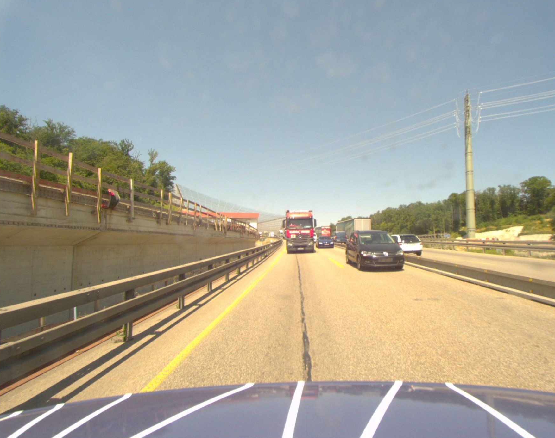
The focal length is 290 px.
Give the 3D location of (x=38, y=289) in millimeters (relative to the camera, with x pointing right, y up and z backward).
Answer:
(-7542, -2271, -9739)

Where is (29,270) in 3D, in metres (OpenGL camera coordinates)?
(-7.55, -1.62, -9.49)

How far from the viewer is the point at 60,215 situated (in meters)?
9.41

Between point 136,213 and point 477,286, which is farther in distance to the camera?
point 136,213

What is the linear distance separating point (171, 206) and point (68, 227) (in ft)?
23.7

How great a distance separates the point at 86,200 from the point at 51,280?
290 cm

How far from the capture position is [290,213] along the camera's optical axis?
26072mm

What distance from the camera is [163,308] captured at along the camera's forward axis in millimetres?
5072

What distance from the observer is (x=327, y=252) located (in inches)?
997

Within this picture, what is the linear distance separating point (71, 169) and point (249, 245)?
168 feet

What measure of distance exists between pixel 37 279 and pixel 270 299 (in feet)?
25.2

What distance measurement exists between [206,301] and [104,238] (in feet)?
20.7

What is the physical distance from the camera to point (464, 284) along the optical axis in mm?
7969

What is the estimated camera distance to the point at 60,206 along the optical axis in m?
9.42

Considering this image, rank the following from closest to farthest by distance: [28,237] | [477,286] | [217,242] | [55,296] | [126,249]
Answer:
[477,286] < [28,237] < [55,296] < [126,249] < [217,242]

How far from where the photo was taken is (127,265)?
14.5 metres

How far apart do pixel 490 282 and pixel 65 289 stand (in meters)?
13.6

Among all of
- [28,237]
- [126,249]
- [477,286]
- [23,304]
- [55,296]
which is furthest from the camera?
[126,249]

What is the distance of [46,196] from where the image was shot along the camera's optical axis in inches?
355

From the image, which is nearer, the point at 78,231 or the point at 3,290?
the point at 3,290

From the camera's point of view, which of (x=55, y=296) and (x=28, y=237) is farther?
(x=55, y=296)

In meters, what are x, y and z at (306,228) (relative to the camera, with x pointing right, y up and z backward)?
(2.75, -0.92, -25.55)

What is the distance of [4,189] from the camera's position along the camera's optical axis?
7.82 m
